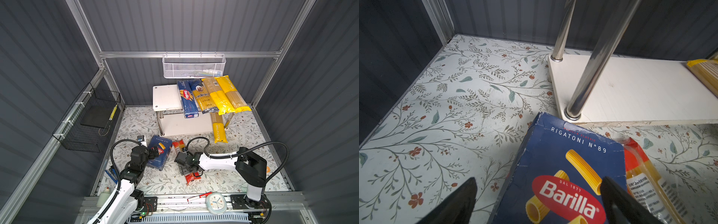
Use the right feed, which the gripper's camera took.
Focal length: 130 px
Q: Please tell me how far I should go up or down in the tool frame to center on the chrome leg seen at (592, 73). In mm, please.
A: 59 millimetres up
Q: How big is the sideways gap from the hand to the rigatoni box seen at (543, 155), and which way (mm)?
A: 9 millimetres to the right
Q: Given the gripper's current pointing direction, how far ahead of the fingertips is the rigatoni box seen at (543, 155) (mm)?
A: about 70 millimetres
Q: Find the left/right offset of the chrome leg seen at (592, 73) relative to the tips of the gripper. In mm, please.
A: 64 millimetres to the right
Q: How deep is the chrome leg seen at (592, 73) relative to the fingertips, in the gripper's pointing direction (mm)?
A: about 88 millimetres
